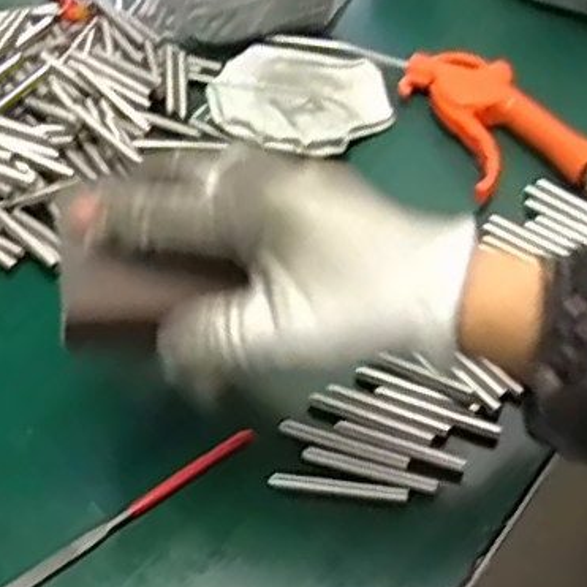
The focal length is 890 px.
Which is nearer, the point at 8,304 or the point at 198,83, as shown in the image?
the point at 8,304

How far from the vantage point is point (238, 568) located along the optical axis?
1.168ft

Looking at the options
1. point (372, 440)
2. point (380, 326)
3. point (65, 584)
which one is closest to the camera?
point (380, 326)

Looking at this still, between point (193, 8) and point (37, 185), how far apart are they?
0.19m

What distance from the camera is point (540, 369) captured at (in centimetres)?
30.5

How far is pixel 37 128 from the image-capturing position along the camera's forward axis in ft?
1.68

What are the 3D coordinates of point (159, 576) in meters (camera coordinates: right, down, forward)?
(-0.054, 0.113, 0.352)

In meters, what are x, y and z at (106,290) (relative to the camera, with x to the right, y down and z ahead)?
(-0.067, -0.001, 0.317)

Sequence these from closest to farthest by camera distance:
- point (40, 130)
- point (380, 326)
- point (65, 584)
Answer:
point (380, 326) → point (65, 584) → point (40, 130)

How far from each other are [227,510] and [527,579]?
70.7cm

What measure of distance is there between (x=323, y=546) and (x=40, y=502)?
12.1 cm

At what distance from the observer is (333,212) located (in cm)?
31.1

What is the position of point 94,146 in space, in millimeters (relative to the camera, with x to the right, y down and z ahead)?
(-116, -86, 518)

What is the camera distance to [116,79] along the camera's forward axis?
56.1 cm

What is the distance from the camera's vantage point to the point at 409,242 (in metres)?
0.31

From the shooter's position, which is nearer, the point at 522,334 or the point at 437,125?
the point at 522,334

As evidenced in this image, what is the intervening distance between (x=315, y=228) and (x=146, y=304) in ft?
0.22

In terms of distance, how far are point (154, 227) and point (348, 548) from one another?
0.16m

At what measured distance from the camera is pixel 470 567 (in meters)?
0.36

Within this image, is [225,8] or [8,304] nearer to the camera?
[8,304]

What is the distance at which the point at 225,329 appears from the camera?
306 millimetres

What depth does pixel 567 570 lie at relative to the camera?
97.8 cm

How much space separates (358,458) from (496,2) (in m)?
0.47
